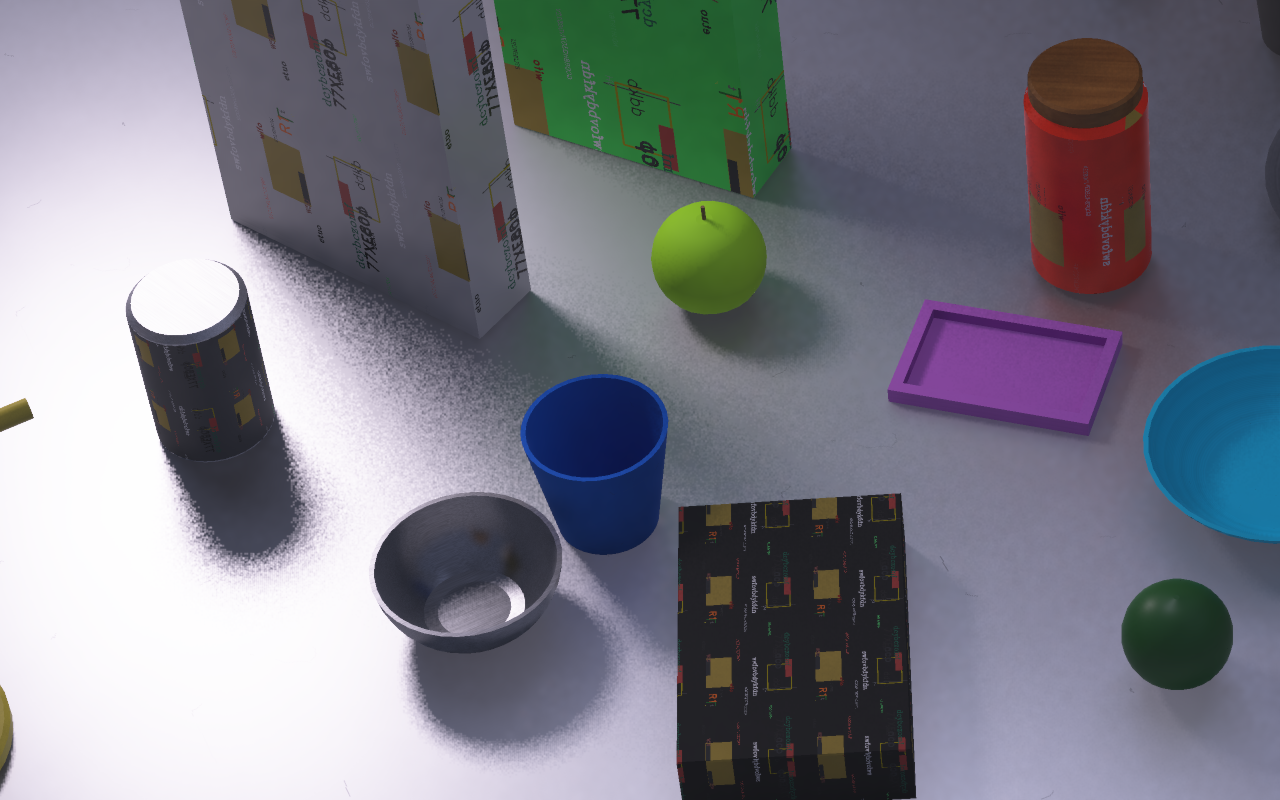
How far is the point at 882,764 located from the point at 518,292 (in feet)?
1.555

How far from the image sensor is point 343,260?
2.693 metres

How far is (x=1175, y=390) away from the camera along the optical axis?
2.514 metres

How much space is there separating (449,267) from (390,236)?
48mm

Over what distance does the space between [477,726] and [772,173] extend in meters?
0.484

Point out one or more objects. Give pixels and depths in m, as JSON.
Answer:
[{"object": "tray", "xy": [1006, 367], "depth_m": 2.580}, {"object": "box", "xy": [794, 651], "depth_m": 2.385}]

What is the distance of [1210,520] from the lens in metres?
2.457

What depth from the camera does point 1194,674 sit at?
2.357 m

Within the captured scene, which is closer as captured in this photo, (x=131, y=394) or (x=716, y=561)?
(x=716, y=561)

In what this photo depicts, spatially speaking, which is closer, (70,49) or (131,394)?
(131,394)

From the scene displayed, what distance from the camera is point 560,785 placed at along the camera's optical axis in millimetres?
2389

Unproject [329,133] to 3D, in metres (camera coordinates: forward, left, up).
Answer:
(2.606, 0.191, 0.164)

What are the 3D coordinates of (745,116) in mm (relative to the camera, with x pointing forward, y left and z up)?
(2665, -66, 179)

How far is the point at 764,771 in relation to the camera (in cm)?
234.0

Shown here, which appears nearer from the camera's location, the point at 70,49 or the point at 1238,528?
the point at 1238,528

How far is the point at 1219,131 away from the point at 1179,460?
0.995 ft

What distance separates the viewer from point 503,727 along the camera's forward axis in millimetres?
2424

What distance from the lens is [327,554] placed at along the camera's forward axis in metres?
2.533
